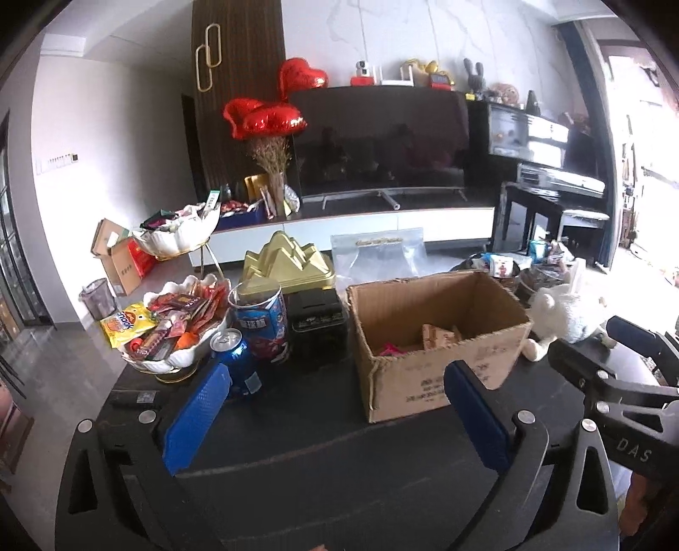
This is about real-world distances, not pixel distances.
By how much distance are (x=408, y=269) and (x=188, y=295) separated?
489 mm

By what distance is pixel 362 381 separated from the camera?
34.2 cm

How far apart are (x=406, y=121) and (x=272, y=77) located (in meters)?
0.923

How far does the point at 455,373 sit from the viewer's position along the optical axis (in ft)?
0.335

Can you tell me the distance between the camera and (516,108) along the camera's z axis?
3.773ft

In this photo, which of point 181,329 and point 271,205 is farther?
point 271,205

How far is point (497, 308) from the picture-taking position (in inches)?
14.22

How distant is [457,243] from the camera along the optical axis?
1.529 meters

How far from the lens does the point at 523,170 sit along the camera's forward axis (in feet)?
3.720

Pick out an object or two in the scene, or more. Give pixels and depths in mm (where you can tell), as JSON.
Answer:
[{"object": "blue can", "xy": [236, 360], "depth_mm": 361}, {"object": "clear bag", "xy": [378, 259]}, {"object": "black box", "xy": [316, 324], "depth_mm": 465}, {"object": "gold mountain-shaped tin", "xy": [289, 263], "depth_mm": 522}, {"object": "tall snack tub", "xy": [261, 322], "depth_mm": 416}, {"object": "white bowl", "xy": [170, 360], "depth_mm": 346}]

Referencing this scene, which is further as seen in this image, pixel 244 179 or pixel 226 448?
pixel 244 179

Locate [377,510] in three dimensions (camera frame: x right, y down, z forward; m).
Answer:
(0.051, 0.275, 0.232)

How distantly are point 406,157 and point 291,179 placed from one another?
2.513 ft

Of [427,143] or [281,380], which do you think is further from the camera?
[427,143]

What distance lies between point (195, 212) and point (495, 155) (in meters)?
1.691

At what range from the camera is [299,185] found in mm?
1563

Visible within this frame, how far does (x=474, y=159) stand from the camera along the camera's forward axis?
1512 millimetres

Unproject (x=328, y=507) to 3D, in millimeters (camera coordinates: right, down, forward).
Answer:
(-10, 276, 242)
